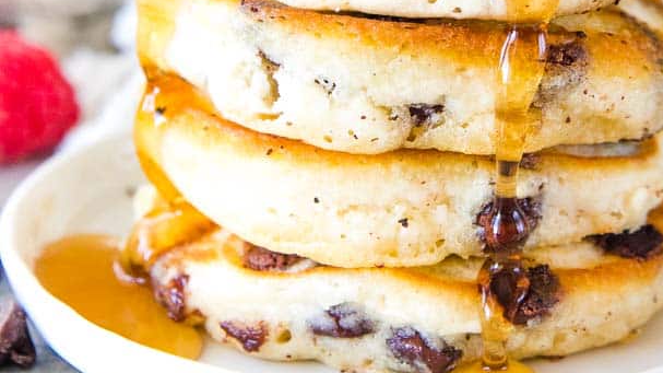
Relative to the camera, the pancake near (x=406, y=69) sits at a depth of 0.403m.
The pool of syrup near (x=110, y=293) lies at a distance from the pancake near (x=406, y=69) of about 0.075m.
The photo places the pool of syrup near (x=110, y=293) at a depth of 0.435m.
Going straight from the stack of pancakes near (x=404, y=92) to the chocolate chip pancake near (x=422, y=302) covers 0.037m.
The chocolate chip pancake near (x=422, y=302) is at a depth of 0.412m.
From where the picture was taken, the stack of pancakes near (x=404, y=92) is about 0.404m away.
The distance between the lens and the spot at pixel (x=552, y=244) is 0.421m.
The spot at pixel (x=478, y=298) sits 0.413m from the camera.
